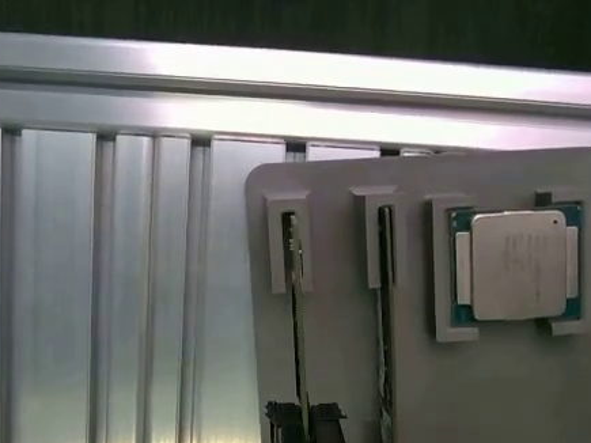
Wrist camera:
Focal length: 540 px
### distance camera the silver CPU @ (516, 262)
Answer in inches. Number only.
8.2

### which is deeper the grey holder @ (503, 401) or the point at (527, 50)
point at (527, 50)

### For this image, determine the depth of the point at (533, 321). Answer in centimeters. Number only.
22.3

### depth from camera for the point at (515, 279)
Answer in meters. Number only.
0.209

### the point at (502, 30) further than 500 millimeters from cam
yes

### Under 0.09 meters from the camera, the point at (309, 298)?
no

